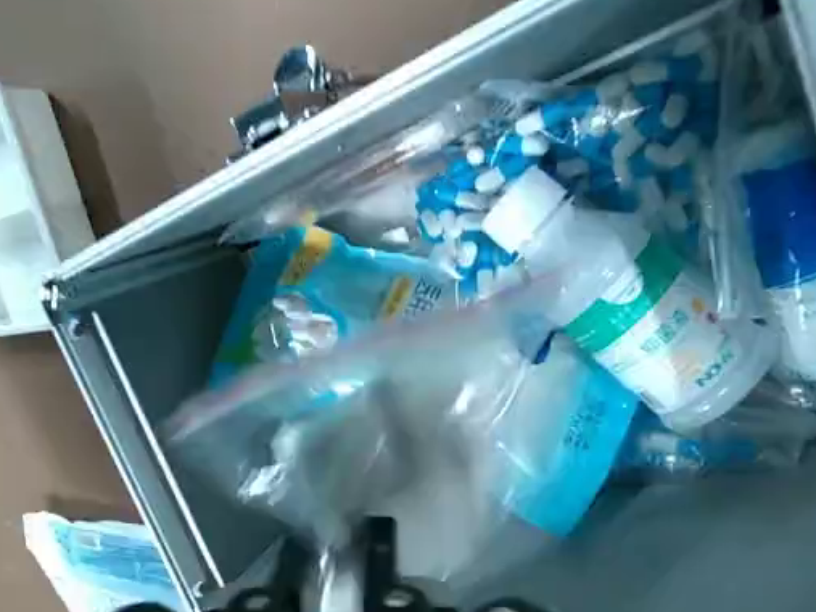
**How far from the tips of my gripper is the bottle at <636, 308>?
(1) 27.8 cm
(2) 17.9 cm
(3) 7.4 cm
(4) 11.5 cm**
4

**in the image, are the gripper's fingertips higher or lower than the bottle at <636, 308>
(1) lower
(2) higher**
1

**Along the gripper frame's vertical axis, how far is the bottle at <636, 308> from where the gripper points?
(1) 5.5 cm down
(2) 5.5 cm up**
2

